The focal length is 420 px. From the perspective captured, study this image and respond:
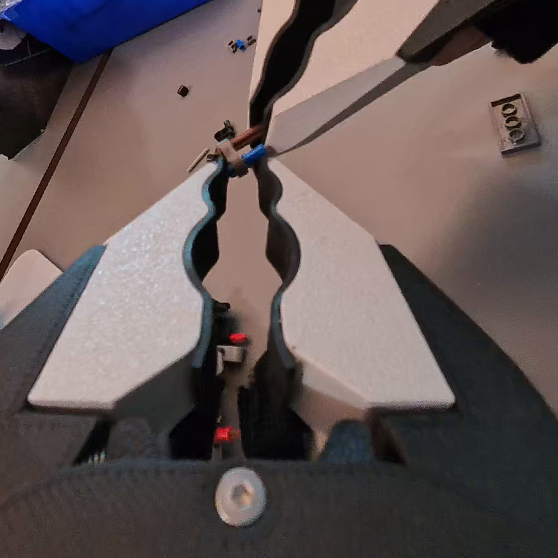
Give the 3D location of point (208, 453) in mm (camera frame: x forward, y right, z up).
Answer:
(224, -37, -83)

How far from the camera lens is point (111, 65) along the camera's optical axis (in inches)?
17.84

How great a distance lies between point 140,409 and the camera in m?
0.068

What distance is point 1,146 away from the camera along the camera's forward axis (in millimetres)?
487

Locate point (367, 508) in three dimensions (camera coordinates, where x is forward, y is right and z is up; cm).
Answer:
(5.5, 1.0, -2.5)

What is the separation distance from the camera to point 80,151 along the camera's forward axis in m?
0.420

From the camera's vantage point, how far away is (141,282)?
8.3cm

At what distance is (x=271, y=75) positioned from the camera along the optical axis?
0.422 ft

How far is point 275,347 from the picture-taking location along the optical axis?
0.076 m

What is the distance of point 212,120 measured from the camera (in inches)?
12.75

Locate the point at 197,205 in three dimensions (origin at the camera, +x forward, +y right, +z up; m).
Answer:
(0.104, -0.022, 0.020)

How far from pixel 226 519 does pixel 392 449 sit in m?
0.025

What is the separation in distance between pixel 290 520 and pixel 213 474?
1.0cm

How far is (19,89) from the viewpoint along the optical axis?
0.456 m
